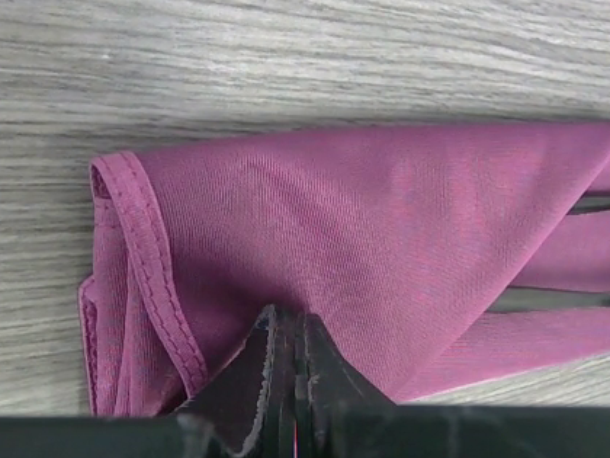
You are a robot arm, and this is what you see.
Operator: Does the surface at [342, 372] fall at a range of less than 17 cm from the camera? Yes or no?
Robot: Yes.
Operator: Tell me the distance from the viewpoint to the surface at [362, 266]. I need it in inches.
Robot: 5.6 in.
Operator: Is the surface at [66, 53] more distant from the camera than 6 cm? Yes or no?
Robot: Yes.
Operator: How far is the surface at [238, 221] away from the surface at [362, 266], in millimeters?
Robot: 35 mm.
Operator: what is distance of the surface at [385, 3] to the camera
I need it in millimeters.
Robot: 146 mm.
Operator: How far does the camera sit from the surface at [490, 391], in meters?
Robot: 0.222 m.
